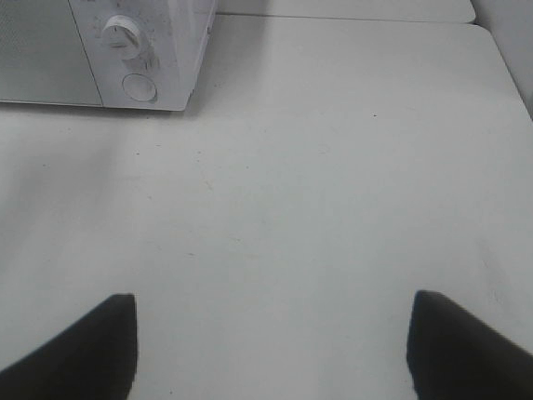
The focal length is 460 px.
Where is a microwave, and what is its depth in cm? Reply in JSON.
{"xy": [176, 56], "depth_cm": 47.0}
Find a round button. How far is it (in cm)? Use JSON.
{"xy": [139, 86], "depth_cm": 49.9}
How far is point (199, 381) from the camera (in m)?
0.348
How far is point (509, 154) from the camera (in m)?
0.512
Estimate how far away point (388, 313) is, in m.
0.385
